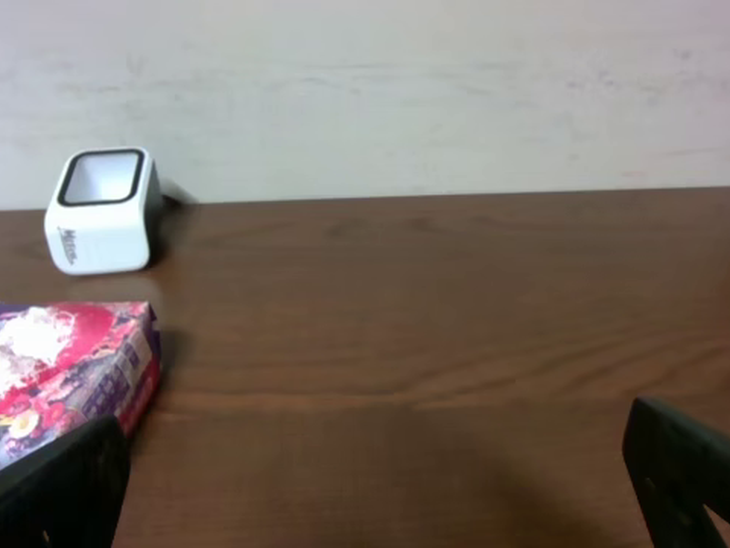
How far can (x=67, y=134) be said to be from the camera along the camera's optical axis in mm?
560

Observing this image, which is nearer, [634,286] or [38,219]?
[634,286]

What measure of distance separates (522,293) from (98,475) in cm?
38.8

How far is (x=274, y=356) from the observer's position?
0.364 meters

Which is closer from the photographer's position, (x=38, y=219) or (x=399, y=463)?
(x=399, y=463)

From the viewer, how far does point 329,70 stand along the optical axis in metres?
0.534

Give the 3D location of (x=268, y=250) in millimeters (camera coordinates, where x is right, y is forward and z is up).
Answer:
(-99, 504, 24)

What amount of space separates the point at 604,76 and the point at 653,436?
0.568 m

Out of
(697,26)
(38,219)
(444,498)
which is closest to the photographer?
(444,498)

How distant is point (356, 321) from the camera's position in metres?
0.397

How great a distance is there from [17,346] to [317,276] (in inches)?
9.36

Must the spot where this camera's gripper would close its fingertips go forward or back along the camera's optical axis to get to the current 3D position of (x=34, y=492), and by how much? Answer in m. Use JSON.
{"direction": "back", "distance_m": 0.025}

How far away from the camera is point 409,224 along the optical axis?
0.544 m

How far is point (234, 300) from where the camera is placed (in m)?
0.428

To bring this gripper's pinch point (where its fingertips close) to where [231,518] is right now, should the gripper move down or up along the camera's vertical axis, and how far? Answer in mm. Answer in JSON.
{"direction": "down", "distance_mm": 93}

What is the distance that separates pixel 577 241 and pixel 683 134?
0.226 meters

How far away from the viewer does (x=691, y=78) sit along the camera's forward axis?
552 mm

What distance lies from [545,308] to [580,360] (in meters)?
0.064

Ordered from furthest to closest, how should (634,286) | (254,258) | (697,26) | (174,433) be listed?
(697,26) > (254,258) > (634,286) > (174,433)

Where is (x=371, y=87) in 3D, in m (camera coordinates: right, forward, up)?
(0.007, 0.545, 0.207)

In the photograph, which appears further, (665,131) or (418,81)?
(665,131)

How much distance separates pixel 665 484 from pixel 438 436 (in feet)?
0.737

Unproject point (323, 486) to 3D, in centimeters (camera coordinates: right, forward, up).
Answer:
(-2.3, 27.1, -11.7)

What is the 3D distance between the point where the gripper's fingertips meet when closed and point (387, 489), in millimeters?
193

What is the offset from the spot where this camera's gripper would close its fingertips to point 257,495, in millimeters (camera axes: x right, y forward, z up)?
(-58, 172, -86)

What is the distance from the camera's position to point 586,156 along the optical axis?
0.595 meters

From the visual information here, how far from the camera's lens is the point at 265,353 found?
36.7cm
